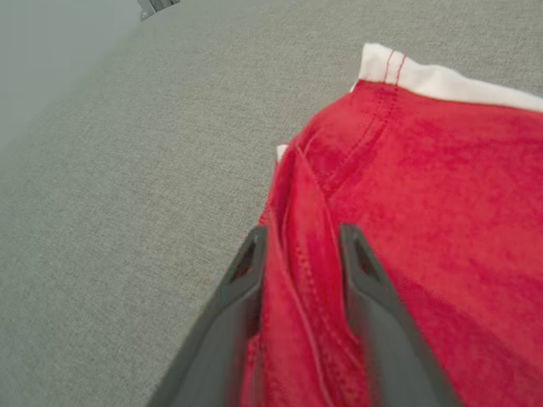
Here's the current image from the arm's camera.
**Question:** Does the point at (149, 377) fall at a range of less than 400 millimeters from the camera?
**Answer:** yes

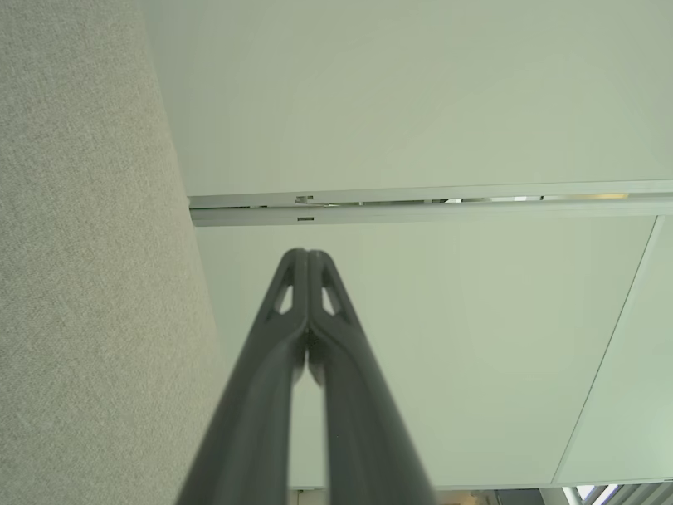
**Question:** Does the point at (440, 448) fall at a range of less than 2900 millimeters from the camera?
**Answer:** yes

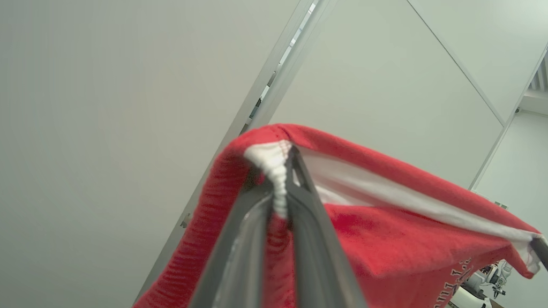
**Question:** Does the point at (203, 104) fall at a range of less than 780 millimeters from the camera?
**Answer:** yes

